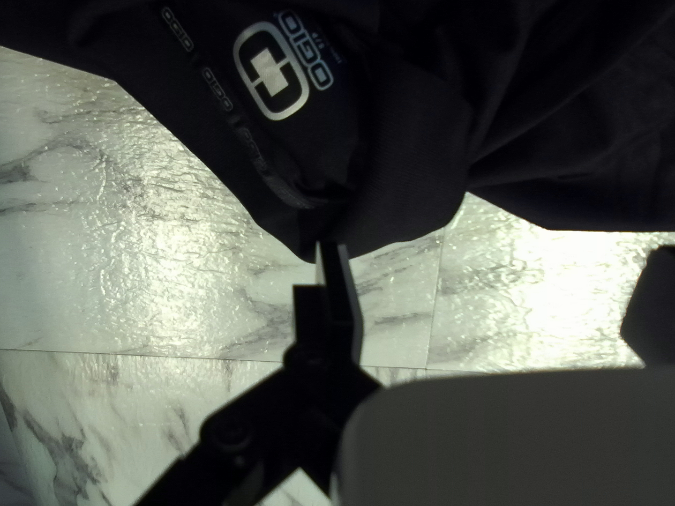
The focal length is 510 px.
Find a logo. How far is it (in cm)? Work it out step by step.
Location: (267, 63)
Opposite edges: (247, 28), (294, 112)
Apparent span = sqrt((294 - 247)^2 + (112 - 28)^2) = 96 px
Physical span ≈ 3.9 cm
Distance = focal length * physical span / apparent span = 510 * 3.9 / 96 = 20.7 cm
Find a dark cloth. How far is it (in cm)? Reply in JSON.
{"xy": [539, 104], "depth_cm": 21.5}
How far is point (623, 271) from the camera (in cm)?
28.4
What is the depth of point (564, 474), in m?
0.063
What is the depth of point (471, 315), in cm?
30.6
